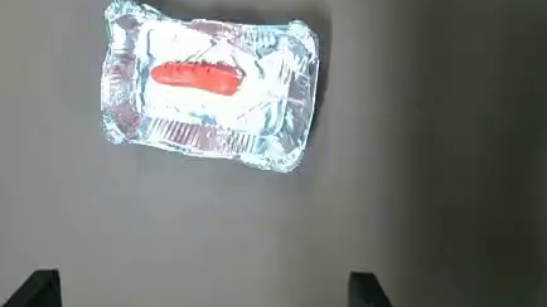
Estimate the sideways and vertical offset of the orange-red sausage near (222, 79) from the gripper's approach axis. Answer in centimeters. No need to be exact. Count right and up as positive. -1, 5
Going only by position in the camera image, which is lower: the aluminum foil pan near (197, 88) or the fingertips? The fingertips.
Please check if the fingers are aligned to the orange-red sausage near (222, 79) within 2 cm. No.
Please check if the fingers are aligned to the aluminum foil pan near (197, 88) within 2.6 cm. No.
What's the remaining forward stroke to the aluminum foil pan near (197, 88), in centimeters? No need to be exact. 39
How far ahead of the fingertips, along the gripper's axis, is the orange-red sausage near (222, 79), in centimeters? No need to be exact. 38
